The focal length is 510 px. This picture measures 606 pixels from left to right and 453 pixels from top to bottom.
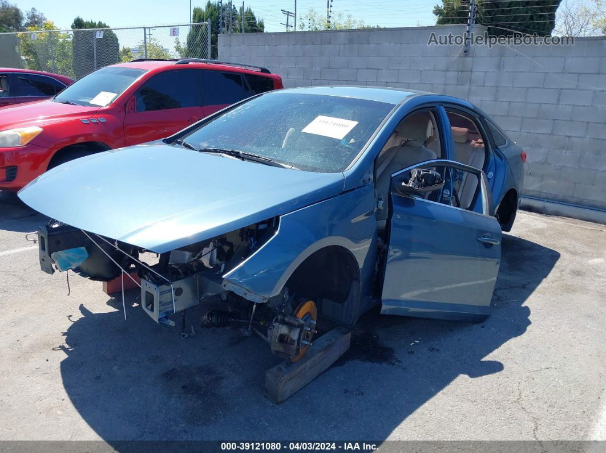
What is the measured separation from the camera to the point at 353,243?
3053mm

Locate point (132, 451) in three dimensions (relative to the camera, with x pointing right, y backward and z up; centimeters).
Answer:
(-82, -245, -108)

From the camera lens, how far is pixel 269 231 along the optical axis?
8.48 ft

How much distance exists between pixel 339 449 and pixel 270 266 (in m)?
1.01

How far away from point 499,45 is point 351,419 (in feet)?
23.5

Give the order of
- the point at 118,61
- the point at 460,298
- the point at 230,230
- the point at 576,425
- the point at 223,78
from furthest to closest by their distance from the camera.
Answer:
the point at 118,61
the point at 223,78
the point at 460,298
the point at 576,425
the point at 230,230

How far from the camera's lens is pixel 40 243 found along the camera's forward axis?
3.06m

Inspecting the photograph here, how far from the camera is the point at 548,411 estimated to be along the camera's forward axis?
119 inches

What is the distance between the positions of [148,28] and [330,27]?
17.1 metres

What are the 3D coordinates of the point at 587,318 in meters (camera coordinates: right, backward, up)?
(2.40, -4.29, -0.78)

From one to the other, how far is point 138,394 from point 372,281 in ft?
5.26

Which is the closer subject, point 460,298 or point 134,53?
point 460,298

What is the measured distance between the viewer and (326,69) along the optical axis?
10367mm

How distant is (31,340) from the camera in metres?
3.31

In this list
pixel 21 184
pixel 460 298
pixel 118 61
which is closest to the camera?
pixel 460 298

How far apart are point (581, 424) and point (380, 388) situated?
45.4 inches

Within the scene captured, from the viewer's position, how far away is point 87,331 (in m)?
3.48

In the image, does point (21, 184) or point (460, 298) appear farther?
point (21, 184)

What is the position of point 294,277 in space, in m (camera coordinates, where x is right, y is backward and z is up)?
(-0.05, -3.12, -0.31)

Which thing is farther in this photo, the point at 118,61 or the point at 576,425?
the point at 118,61

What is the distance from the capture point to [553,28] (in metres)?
16.9

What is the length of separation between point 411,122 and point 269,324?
2208 mm

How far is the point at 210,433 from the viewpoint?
2613 mm
